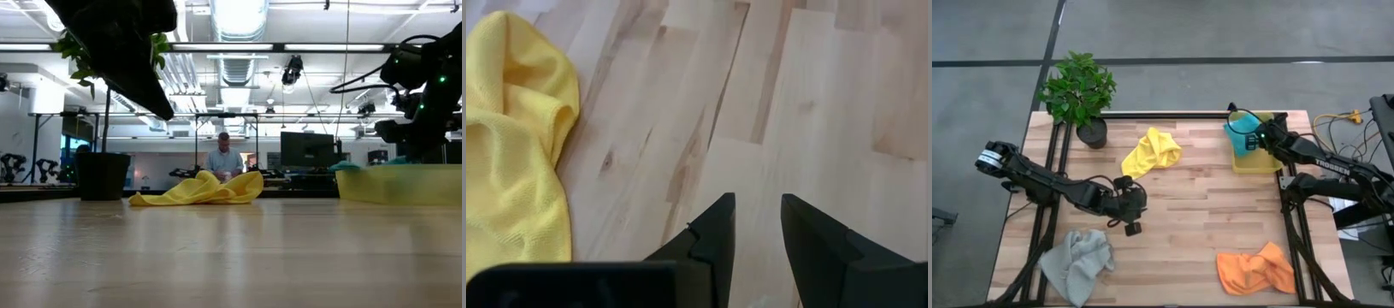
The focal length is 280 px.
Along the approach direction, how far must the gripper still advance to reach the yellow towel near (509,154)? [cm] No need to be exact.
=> roughly 11 cm
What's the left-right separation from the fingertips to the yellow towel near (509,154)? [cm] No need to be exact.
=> left by 19 cm
